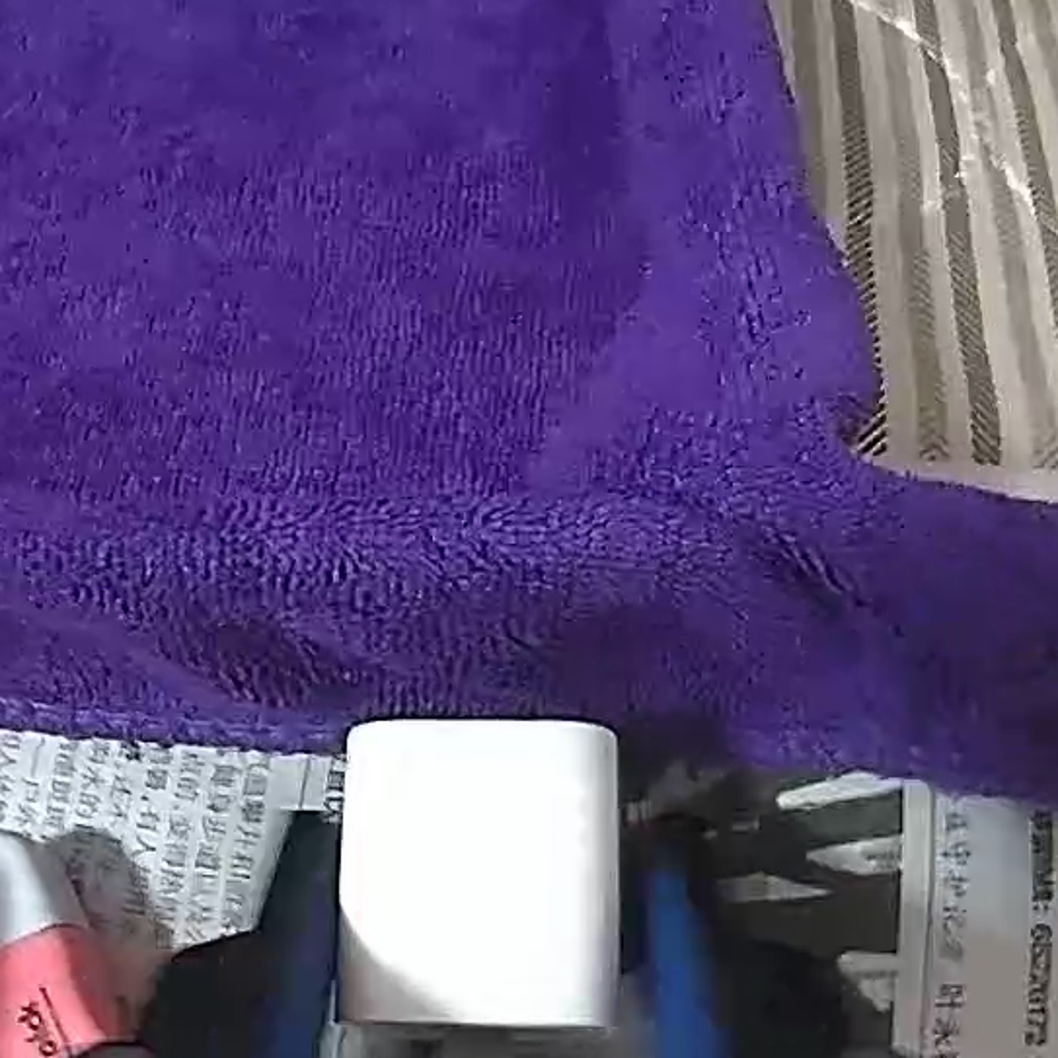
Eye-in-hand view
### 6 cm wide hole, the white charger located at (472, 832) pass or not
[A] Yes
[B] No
A

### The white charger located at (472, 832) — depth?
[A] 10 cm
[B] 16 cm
A

